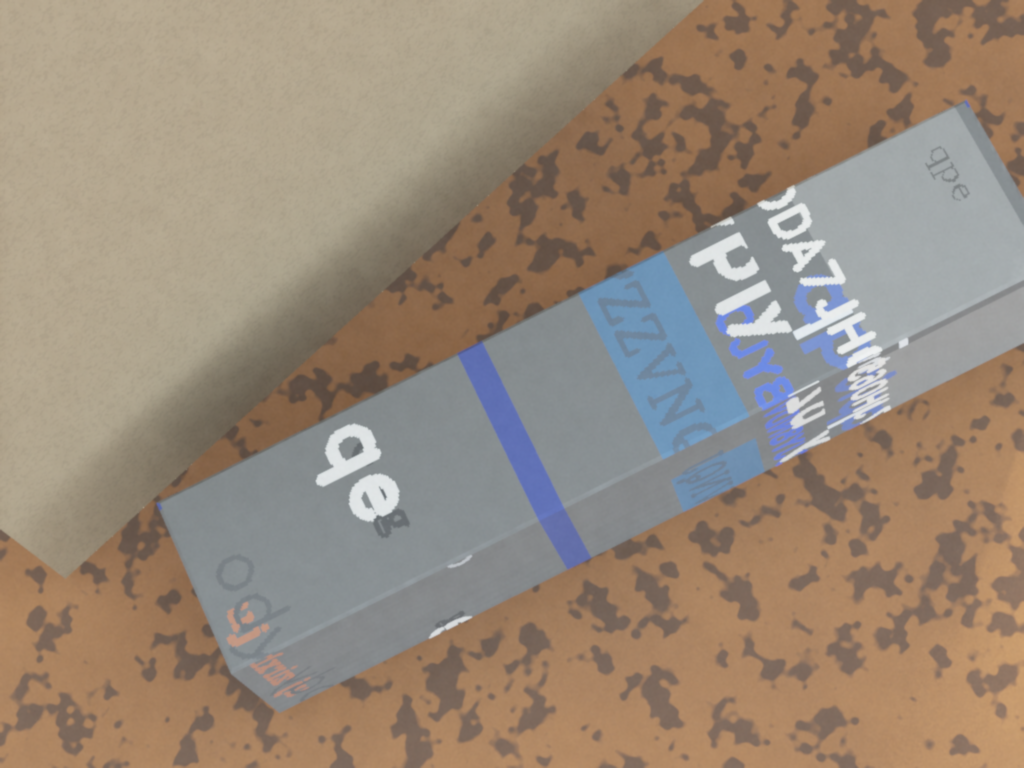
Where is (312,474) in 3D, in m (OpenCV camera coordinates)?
(-0.042, 0.019, 0.596)

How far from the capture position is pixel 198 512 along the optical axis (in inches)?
23.52

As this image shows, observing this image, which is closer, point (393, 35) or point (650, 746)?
point (393, 35)

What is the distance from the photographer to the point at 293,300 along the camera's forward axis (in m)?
0.623

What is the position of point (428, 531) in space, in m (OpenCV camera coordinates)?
(-0.017, 0.030, 0.588)

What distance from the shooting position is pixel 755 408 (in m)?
0.585

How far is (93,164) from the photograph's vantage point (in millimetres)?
519

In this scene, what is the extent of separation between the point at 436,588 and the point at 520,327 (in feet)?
0.188

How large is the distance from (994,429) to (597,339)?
93 mm

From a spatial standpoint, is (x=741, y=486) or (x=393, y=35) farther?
(x=741, y=486)

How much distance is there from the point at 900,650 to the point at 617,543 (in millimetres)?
66

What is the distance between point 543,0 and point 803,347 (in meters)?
0.092

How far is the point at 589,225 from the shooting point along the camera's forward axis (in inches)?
25.60

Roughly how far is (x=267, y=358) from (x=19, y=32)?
17.5 cm

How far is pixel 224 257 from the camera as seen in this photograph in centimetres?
58.4

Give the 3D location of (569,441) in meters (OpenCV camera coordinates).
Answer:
(0.012, 0.012, 0.589)

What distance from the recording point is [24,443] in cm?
58.1

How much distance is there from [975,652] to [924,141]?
10.9 cm

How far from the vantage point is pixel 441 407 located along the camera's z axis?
0.596 metres

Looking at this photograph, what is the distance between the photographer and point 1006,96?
64.4cm
